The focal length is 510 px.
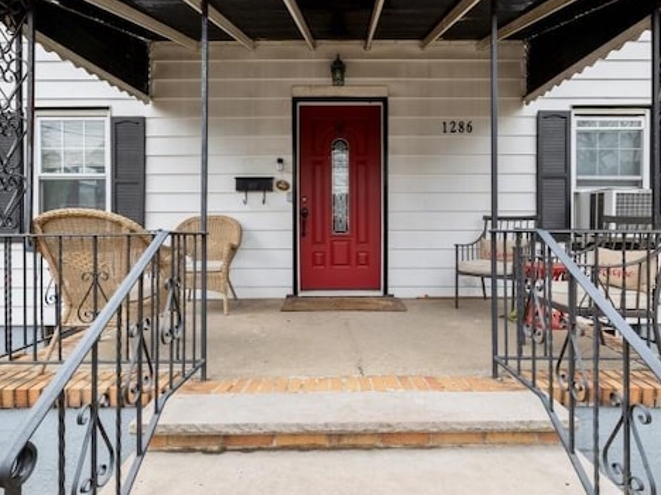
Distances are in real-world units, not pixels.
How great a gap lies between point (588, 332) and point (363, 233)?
8.20 feet

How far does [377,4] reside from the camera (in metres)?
3.73

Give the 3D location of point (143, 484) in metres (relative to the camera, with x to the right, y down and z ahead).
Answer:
(-0.77, 0.98, 2.15)

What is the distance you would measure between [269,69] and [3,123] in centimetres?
292

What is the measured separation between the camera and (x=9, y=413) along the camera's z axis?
2.67 meters

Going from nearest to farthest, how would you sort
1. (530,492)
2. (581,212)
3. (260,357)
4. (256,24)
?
(530,492)
(260,357)
(256,24)
(581,212)

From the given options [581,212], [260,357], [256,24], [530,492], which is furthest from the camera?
[581,212]

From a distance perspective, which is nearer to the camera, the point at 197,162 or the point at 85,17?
the point at 85,17

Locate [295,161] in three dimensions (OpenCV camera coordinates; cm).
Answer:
(-37, -92, 544)

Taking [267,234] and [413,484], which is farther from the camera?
[267,234]

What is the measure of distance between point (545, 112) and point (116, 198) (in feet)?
15.0

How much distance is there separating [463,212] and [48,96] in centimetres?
450

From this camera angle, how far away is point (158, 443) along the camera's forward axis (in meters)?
2.40

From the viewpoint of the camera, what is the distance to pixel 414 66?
536 cm

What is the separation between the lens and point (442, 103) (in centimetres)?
538

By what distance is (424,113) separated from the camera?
5.39 meters

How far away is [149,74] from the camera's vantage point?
5217mm

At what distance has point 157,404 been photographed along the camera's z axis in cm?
240

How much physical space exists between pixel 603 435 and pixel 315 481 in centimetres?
153

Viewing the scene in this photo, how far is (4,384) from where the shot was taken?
108 inches

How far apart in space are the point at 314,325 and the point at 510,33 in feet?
9.40

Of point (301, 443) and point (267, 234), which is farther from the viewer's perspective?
point (267, 234)

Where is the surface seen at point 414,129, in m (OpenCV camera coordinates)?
(0.89, -1.26, 5.40)
